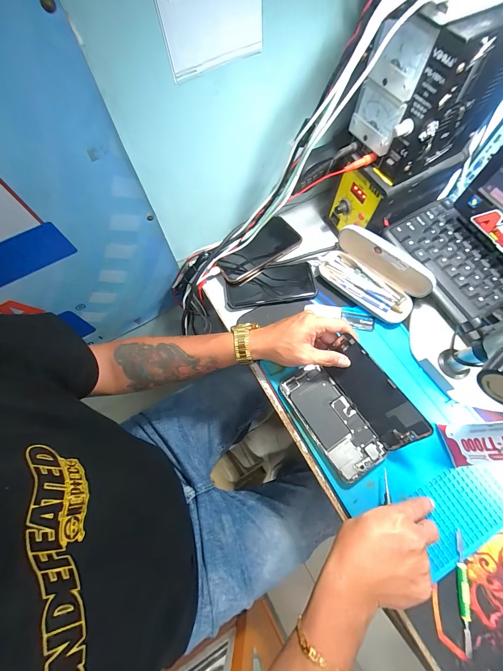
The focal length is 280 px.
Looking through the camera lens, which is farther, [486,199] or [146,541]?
[486,199]

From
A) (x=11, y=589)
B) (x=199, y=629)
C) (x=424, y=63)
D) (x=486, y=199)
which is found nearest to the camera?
(x=11, y=589)

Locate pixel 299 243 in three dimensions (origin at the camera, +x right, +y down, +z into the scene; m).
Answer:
(0.087, -0.167, 0.502)

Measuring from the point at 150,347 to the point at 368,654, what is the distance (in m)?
1.193

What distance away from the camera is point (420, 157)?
1.150 ft

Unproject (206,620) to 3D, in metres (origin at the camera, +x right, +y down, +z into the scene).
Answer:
(-0.069, 0.443, 0.432)

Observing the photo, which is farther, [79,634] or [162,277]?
[162,277]

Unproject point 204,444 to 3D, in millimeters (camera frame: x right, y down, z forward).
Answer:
(-95, 220, 559)

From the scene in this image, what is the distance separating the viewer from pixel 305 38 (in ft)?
1.048

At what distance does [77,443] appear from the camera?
295 millimetres

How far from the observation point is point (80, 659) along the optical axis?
0.636 feet

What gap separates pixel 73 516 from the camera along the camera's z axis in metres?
0.248

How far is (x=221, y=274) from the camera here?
47.9 cm

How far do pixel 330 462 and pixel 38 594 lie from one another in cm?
31.4

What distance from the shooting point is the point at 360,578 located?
274mm

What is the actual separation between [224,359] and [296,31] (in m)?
0.392

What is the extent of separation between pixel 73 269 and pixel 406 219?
20.47 inches

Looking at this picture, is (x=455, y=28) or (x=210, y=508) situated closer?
(x=455, y=28)

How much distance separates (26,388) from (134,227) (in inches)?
9.54

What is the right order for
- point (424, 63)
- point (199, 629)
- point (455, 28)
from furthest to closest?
point (199, 629) → point (424, 63) → point (455, 28)

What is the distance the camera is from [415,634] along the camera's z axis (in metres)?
0.322

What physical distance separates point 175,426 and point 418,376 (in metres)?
0.442

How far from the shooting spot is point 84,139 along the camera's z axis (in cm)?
27.2
